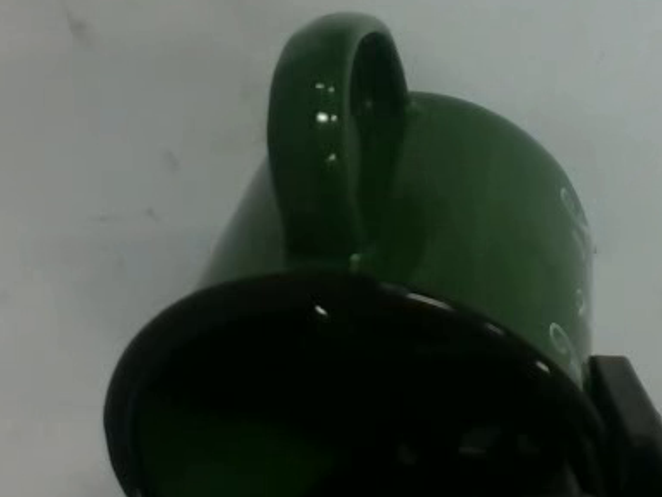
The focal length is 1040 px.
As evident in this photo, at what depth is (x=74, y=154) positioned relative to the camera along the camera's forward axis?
0.26 m

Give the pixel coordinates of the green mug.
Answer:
[419, 261]

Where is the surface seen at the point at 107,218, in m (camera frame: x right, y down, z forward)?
(-0.055, -0.008, 0.265)

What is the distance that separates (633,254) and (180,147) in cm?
11.3

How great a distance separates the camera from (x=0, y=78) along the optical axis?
0.867 ft

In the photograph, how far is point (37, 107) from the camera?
264 millimetres

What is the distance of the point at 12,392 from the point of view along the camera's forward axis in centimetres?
27.4

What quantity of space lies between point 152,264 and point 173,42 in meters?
0.06

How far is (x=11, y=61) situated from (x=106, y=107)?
0.085 ft

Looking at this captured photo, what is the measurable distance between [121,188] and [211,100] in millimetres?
32

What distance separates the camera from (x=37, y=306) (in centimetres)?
27.2

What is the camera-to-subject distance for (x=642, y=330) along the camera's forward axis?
247 mm

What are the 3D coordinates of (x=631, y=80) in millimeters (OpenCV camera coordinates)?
(70, -39, 237)

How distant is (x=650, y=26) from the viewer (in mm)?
234

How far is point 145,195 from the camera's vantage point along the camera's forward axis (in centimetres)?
26.2
